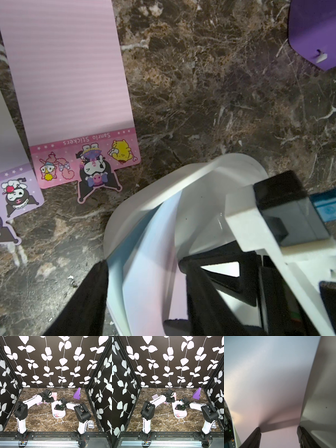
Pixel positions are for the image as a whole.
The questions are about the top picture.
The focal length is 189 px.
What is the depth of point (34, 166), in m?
0.156
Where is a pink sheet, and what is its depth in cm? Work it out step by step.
Pixel: (68, 87)
Opposite edges: (18, 106), (126, 81)
Apparent size = sqrt((126 - 18)^2 + (106 - 81)^2) = 111 px
True size ≈ 9.5 cm
Depth = focal length * true size / apparent size = 189 * 9.5 / 111 = 16.2 cm
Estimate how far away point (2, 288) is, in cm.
15.0
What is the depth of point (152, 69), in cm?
19.5
